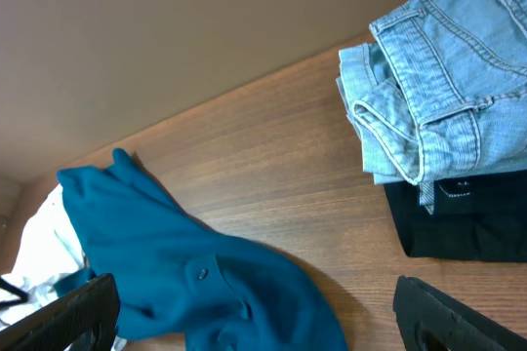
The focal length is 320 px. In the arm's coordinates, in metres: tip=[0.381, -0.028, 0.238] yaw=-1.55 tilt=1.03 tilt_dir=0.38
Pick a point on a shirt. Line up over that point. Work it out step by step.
Shirt: pixel (188, 268)
Going straight down, the gripper lands at: (405, 330)
Offset right in the image ~ -0.187 m
Offset up in the image ~ 0.059 m
Image right, in the arm's axes = (cos(yaw), sin(yaw)) = (cos(-1.55), sin(-1.55)) = (0.021, -1.000)
Image up, in the arm's axes = (-sin(yaw), cos(yaw)) = (1.000, 0.021)
Move = offset right * image right + offset up * image up = -0.187 * (0.021, -1.000) + 0.059 * (1.000, 0.021) = (0.055, 0.188) m
Target = tip + move = (0.381, -0.028) + (0.055, 0.188) = (0.436, 0.160) m
Length of the move = sqrt(0.055**2 + 0.188**2) = 0.196 m
Lined up before the move (within 0.02 m)? 0.196 >= 0.02, so no
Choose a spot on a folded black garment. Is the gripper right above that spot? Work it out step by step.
Folded black garment: pixel (485, 219)
Going straight down, the gripper lands at: (405, 330)
Offset right in the image ~ 0.084 m
Offset up in the image ~ 0.080 m
Image right, in the arm's axes = (cos(yaw), sin(yaw)) = (cos(-1.55), sin(-1.55)) = (0.021, -1.000)
Image up, in the arm's axes = (-sin(yaw), cos(yaw)) = (1.000, 0.021)
Move = offset right * image right + offset up * image up = 0.084 * (0.021, -1.000) + 0.080 * (1.000, 0.021) = (0.082, -0.082) m
Target = tip + move = (0.381, -0.028) + (0.082, -0.082) = (0.463, -0.110) m
Length of the move = sqrt(0.082**2 + (-0.082)**2) = 0.116 m
Lined up (within 0.02 m)? 0.116 >= 0.02, so no
